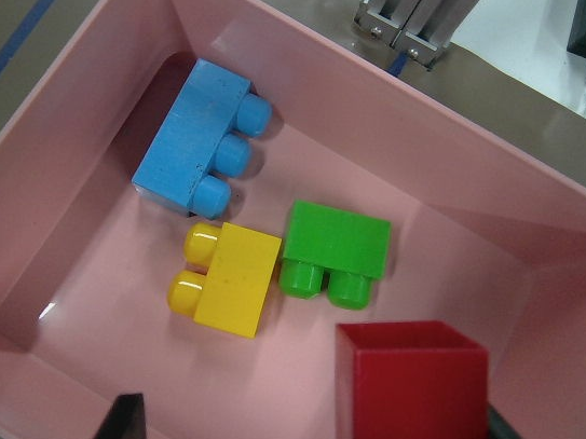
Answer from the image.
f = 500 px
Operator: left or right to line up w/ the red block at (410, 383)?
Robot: Right, no doubt.
